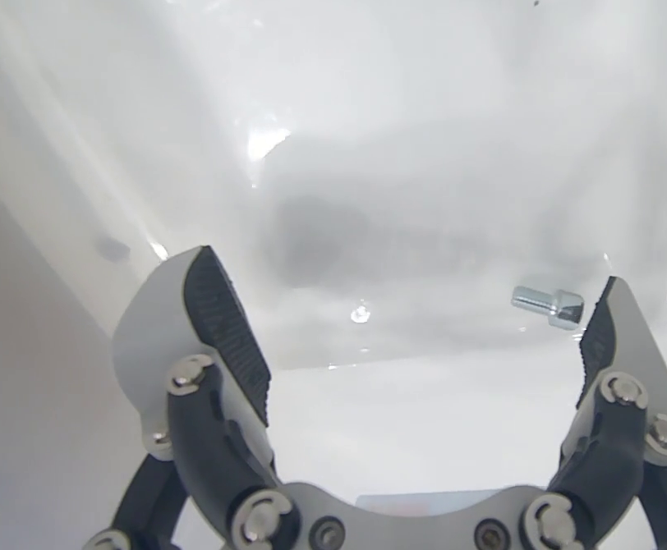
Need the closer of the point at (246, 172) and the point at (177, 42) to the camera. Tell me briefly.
It looks like the point at (177, 42) is nearer.
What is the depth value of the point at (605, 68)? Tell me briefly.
Its depth is about 9.5 centimeters.
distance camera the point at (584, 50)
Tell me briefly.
It's about 9.4 centimeters away.
